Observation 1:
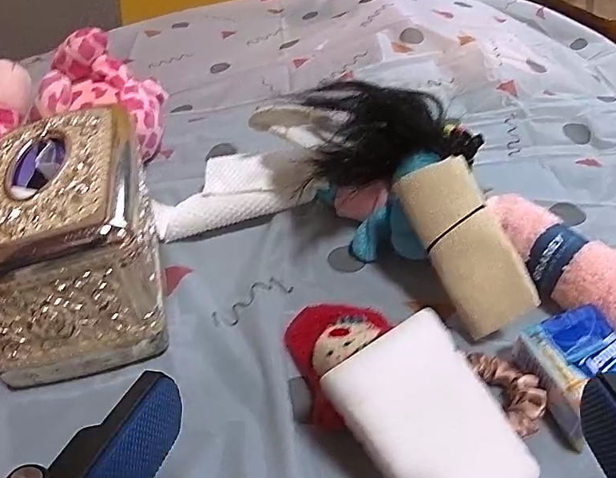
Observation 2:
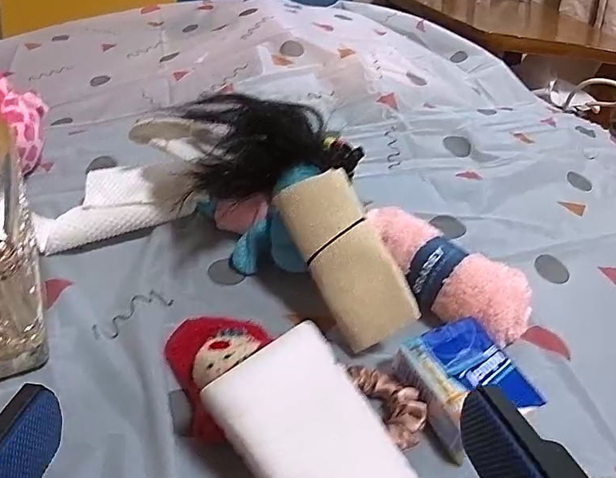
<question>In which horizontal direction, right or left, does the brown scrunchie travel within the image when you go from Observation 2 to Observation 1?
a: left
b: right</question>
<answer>b: right</answer>
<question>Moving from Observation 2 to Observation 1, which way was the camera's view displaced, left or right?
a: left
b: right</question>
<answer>a: left</answer>
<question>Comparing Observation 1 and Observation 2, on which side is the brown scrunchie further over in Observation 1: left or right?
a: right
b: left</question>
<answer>a: right</answer>
